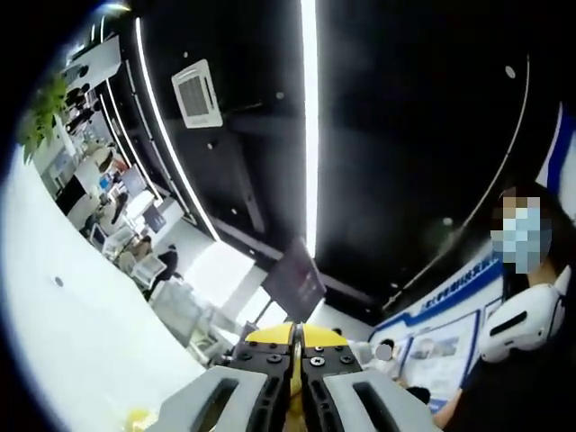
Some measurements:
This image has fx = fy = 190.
Q1. When you look at this picture and think about how far things are from the camera, which would you say is nearer, pixel (171, 335) or pixel (266, 124)?
A1. pixel (171, 335)

Q2. What's the distance from my viewpoint to pixel (344, 184)? In meters, please.
A2. 2.14 m

Q3. Check which of pixel (205, 267) and pixel (302, 199) is farther from the camera.
A3. pixel (205, 267)

Q4. From the camera, how far is pixel (329, 253)? In meters, please.
A4. 3.32 m

Q5. Estimate the distance between the camera and pixel (174, 101). In meters, please.
A5. 2.05 m

